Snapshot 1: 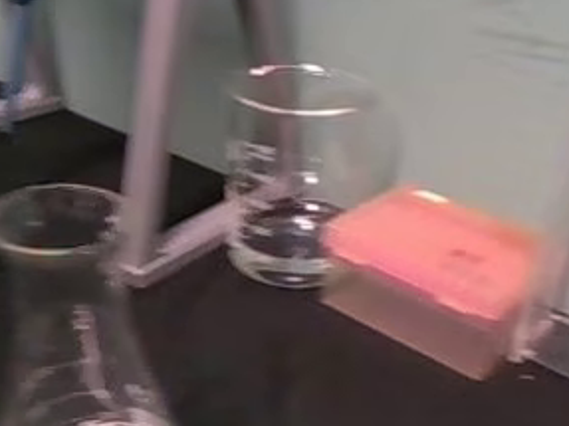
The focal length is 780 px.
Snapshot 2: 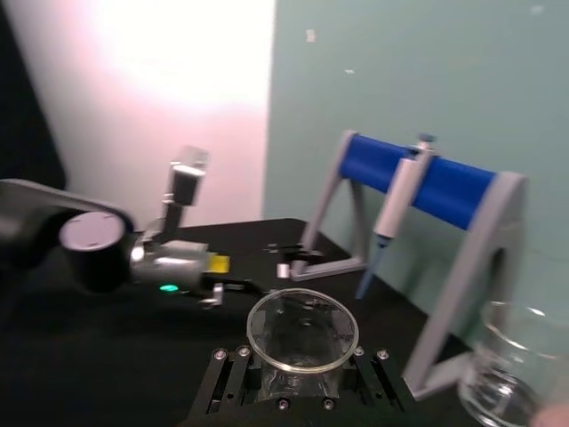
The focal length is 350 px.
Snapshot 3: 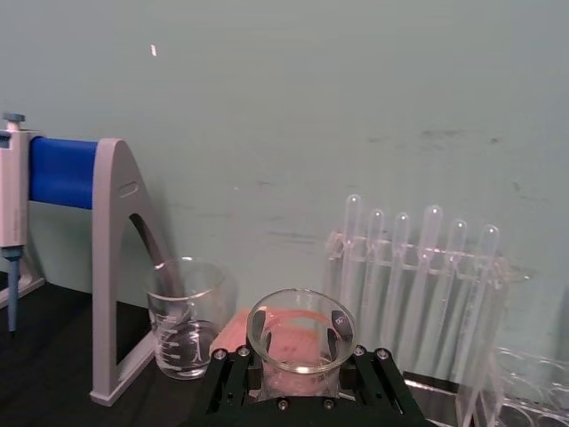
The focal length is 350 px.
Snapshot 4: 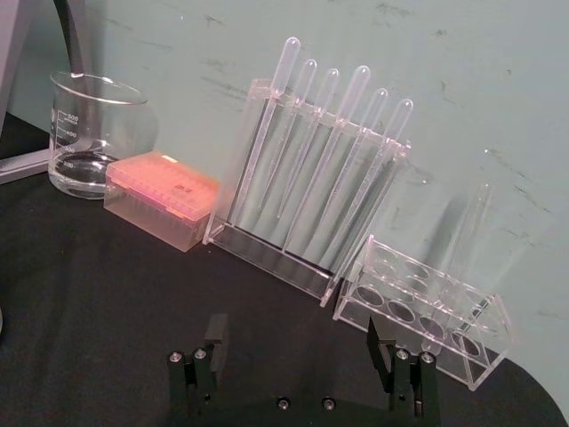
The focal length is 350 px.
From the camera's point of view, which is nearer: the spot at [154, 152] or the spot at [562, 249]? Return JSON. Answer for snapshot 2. {"estimate": "spot at [562, 249]"}
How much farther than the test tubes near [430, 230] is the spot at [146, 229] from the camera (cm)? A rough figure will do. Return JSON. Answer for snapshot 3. {"estimate_cm": 5}
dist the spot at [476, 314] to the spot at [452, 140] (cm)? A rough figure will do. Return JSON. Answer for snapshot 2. {"estimate_cm": 26}
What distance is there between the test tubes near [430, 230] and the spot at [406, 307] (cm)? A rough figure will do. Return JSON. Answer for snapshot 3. {"estimate_cm": 10}
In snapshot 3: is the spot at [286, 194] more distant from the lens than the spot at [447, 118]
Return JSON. {"estimate": true}
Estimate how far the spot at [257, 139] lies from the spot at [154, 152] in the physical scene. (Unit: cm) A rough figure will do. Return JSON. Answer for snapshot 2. {"estimate_cm": 32}
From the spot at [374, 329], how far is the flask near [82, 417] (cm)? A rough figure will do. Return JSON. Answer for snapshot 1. {"estimate_cm": 23}
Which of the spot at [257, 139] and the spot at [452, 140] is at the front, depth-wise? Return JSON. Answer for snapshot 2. {"estimate": "spot at [452, 140]"}
